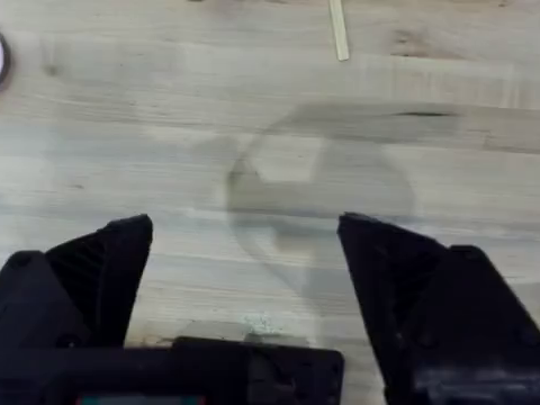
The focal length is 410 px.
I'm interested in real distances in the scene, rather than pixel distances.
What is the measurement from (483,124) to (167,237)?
36.8cm

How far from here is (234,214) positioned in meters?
0.465

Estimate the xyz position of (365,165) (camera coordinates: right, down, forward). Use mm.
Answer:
(103, -40, 459)

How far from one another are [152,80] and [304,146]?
18.1 cm

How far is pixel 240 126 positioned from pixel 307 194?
0.106 metres

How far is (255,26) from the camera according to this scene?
0.433 metres

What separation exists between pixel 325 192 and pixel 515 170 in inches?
8.07

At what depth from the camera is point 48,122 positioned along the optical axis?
1.459 ft

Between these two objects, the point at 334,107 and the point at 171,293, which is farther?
the point at 171,293

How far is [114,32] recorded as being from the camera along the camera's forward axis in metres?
0.431

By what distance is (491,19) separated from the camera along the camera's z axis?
437mm

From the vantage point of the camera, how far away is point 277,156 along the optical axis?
455 mm

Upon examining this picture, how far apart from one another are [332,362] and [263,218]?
18.6 cm

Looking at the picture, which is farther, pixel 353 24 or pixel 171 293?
pixel 171 293

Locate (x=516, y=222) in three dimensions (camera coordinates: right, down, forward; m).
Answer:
(0.271, 0.021, 0.472)

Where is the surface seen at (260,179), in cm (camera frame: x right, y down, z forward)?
(-1.1, -2.6, 45.9)

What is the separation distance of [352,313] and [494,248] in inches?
6.81

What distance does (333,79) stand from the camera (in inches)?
17.45

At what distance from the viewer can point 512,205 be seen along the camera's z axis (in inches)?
18.46

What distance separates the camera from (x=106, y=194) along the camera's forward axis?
0.459m
